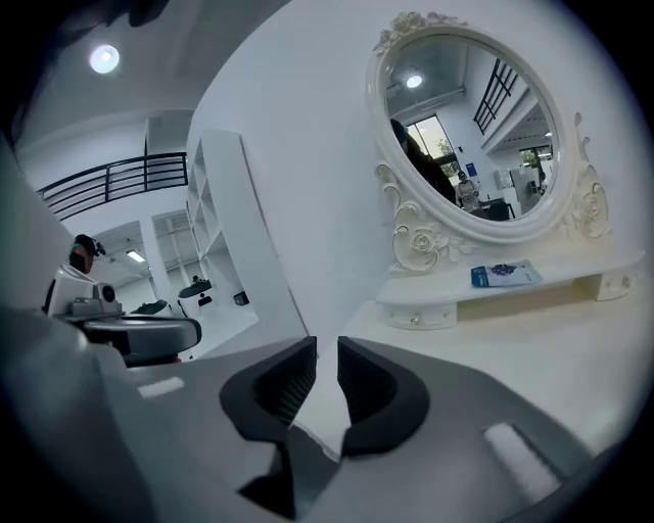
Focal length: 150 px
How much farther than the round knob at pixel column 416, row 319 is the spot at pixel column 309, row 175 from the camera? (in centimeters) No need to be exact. The spot at pixel column 309, row 175 is farther by 26 centimetres.
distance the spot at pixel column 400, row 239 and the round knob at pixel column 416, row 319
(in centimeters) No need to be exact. My estimate is 21 centimetres.
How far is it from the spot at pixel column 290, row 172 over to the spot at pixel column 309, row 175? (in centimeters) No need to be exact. My estimate is 12 centimetres.
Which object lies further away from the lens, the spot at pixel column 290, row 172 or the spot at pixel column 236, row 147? I think the spot at pixel column 236, row 147.
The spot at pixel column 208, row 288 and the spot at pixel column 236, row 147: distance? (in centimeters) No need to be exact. About 155 centimetres apart.
